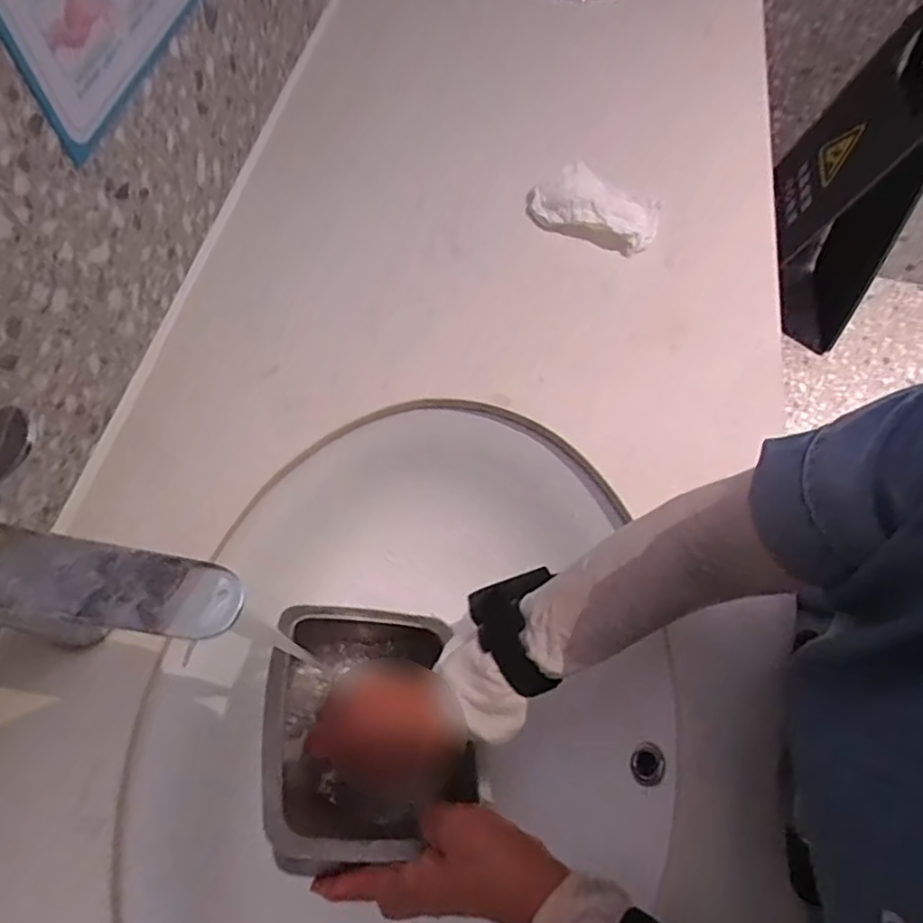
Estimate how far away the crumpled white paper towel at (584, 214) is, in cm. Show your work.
Edges: (530, 190), (658, 230)
True span: about 14.5 cm
Apparent span = sqrt((658 - 530)^2 + (230 - 190)^2) = 134 px
Focal length: about 610 px
Distance from the camera = focal length * true span / apparent span = 610 * 14.5 / 134 = 66.0 cm
